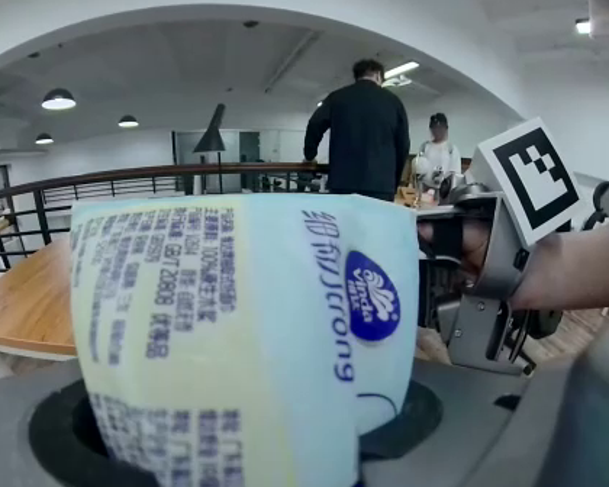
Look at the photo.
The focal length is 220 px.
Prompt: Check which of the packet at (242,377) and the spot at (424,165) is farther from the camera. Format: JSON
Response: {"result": "spot at (424,165)"}

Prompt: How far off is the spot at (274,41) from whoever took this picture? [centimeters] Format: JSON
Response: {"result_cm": 329.9}

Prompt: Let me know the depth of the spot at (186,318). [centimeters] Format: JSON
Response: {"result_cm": 5.0}

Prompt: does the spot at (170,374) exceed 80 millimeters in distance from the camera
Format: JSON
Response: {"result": false}

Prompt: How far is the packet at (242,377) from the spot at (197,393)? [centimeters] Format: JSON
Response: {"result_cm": 1.2}

